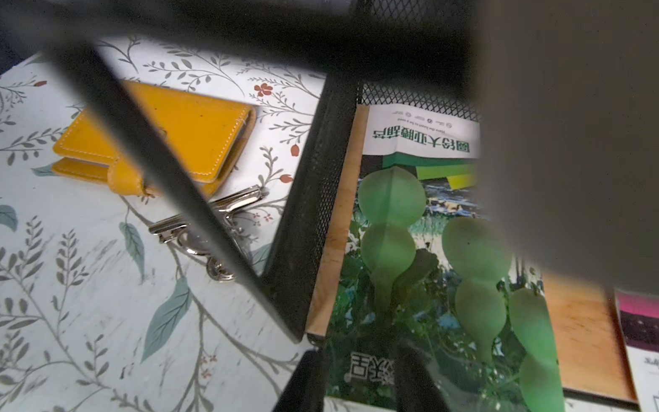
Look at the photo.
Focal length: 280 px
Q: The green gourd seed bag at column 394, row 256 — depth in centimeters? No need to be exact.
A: The depth is 16 centimeters.
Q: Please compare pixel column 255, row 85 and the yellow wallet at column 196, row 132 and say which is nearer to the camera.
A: the yellow wallet at column 196, row 132
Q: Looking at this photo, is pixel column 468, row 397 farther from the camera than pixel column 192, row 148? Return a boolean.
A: False
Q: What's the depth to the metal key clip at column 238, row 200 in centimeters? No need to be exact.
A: The depth is 19 centimeters.
